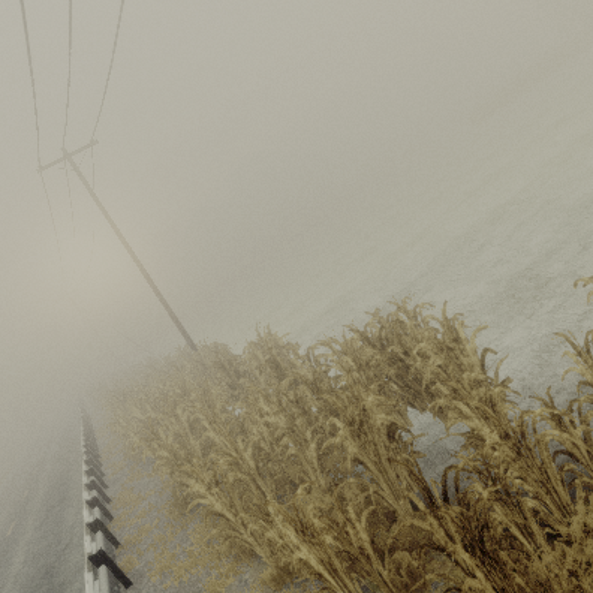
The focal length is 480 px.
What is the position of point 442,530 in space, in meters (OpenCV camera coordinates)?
(1.24, 2.00, 4.08)

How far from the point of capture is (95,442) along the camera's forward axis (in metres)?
25.0

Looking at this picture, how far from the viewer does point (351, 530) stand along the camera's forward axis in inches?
185

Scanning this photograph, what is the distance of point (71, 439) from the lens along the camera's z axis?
32.7 m

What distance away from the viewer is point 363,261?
2675 centimetres

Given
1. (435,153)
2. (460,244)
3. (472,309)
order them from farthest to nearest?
(435,153)
(460,244)
(472,309)

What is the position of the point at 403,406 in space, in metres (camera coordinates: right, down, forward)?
(1.77, 1.84, 7.97)

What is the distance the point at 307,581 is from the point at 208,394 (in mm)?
6975

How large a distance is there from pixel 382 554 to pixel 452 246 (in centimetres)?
1335

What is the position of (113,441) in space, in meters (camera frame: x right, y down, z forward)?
(-8.90, 7.02, 22.80)

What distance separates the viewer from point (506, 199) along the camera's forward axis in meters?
18.2

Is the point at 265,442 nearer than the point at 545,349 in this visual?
No

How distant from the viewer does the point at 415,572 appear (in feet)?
16.2

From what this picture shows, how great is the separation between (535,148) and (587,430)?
23293mm

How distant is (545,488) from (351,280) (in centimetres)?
1933

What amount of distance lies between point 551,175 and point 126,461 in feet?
61.2

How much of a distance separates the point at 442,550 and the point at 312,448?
3618mm

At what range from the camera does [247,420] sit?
9909 mm

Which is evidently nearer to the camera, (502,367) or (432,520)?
(432,520)

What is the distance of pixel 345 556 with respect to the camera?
5.52 m

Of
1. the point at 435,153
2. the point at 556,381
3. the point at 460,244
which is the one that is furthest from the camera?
the point at 435,153

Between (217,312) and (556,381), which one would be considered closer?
(556,381)

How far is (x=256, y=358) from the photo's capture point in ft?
43.2
